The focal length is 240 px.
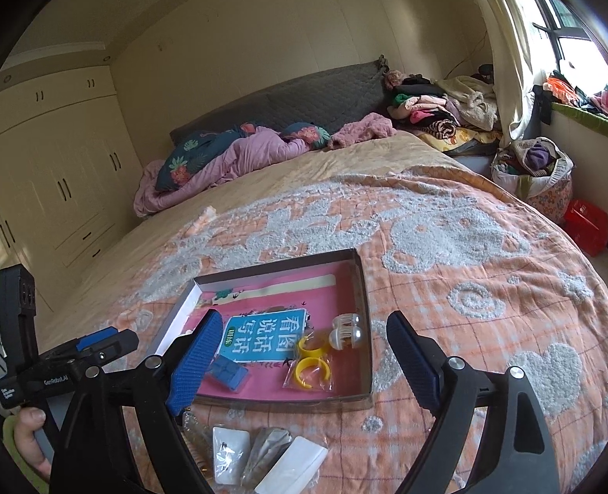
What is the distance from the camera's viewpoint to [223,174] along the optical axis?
1.479 metres

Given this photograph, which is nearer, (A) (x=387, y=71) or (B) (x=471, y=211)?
(B) (x=471, y=211)

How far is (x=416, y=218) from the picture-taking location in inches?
17.37

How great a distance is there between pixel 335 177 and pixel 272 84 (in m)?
1.704

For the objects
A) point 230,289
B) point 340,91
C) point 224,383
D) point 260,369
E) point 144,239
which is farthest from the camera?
point 340,91

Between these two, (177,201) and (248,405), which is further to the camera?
(177,201)

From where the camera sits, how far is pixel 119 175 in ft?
6.642

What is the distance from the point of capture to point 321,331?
274 mm

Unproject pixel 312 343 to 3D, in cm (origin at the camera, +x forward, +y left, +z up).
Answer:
(25.6, -1.0, -11.0)

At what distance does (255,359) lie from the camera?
0.269m

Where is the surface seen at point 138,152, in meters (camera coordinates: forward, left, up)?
(2.270, 2.061, 1.192)

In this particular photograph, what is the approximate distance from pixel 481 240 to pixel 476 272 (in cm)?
8.3

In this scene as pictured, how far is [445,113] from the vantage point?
115.9 centimetres

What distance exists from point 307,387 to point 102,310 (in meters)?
0.669

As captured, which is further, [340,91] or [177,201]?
[340,91]

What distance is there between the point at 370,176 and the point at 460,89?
1.327 metres

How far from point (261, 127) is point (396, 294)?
1845 millimetres

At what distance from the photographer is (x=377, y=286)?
0.320m

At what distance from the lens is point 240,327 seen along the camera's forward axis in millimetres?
321

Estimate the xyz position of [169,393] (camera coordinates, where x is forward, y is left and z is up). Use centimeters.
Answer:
(6.2, 4.7, -5.1)

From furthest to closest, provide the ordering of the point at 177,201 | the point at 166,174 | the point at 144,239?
the point at 177,201
the point at 166,174
the point at 144,239

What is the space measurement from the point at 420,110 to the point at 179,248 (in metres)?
1.537

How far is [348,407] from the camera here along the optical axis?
187mm
